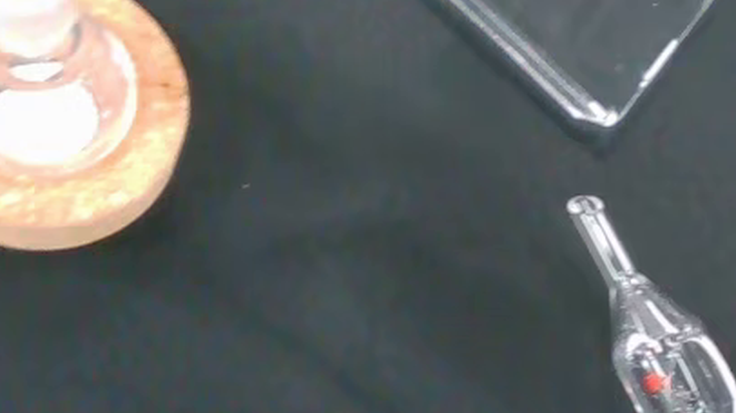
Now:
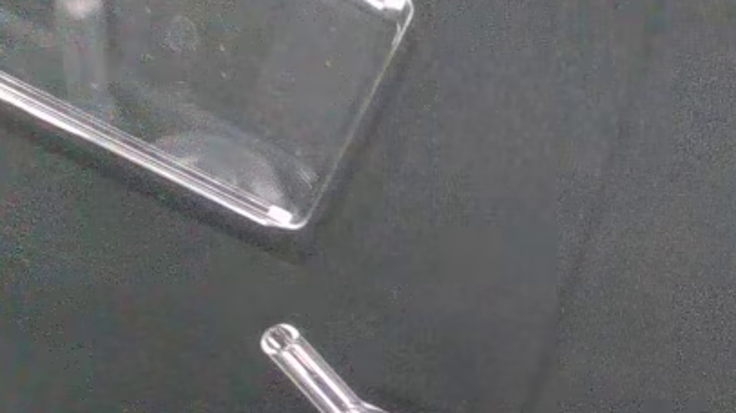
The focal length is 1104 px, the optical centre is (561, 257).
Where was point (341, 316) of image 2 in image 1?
[624, 207]
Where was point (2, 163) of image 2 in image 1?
[404, 10]
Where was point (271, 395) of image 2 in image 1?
[560, 252]
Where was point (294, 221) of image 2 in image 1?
[606, 119]
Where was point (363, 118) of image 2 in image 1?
[669, 57]
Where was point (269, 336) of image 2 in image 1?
[574, 202]
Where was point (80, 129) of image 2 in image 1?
[460, 3]
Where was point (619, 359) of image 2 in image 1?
out of view
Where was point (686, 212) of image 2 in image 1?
out of view
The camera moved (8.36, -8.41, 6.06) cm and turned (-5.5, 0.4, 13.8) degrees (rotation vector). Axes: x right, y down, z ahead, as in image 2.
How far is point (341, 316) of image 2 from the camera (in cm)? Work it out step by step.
In image 1: (624, 207)
Lens distortion: small
Without the rotation = (624, 207) rotated by (5.5, -0.4, -13.8) degrees = (590, 88)
Disparity in x = 590 - 341 = 249 px
Pixels from centre = 590 - 561 = 29 px
Depth = (focal length * move right - pixels from centre * move ahead) / disparity = (1104 * 8.36 - 29 * 6.06) / 249 = (9229.44 - 175.74) / 249 = 9053.7 / 249 = 36.4 cm
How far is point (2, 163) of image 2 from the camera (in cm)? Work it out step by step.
In image 1: (404, 10)
Lens distortion: small
Without the rotation = (404, 10) rotated by (5.5, -0.4, -13.8) degrees = (323, -56)
Disparity in x = 323 - 2 = 321 px
Pixels from centre = 323 - 561 = -238 px
Depth = (focal length * move right - pixels from centre * move ahead) / disparity = (1104 * 8.36 - (-238) * 6.06) / 321 = (9229.44 - (-1442.28)) / 321 = 10671.72 / 321 = 33.2 cm
